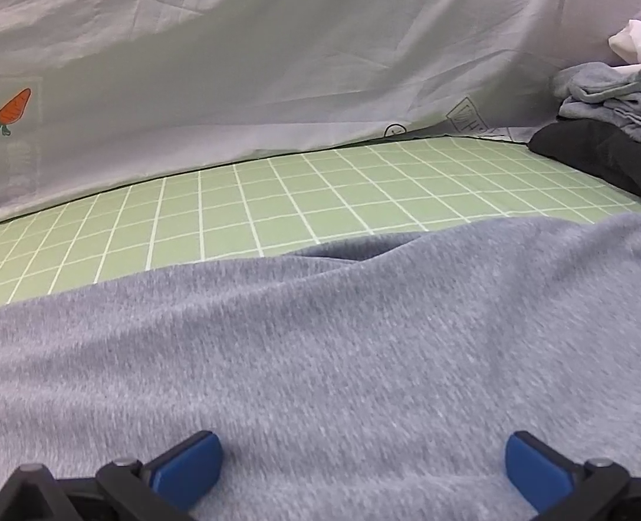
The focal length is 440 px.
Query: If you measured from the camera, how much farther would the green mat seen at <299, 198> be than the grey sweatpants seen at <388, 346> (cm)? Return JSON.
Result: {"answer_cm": 18.1}
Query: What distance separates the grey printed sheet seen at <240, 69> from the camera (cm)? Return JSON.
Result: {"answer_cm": 45.8}
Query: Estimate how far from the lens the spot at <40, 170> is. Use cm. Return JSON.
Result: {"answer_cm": 43.4}
